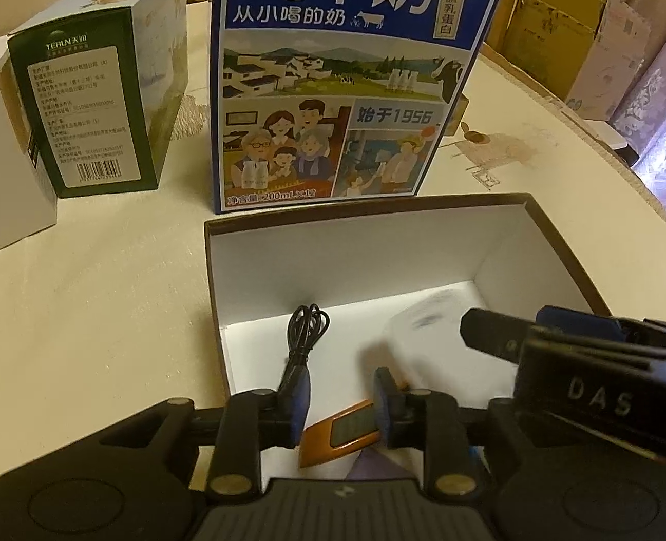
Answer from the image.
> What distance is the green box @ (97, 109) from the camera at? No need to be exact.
about 28 cm
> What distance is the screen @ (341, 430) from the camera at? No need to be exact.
about 25 cm
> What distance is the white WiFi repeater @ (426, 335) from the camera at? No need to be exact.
about 32 cm
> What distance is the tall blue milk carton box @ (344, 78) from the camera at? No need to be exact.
about 28 cm
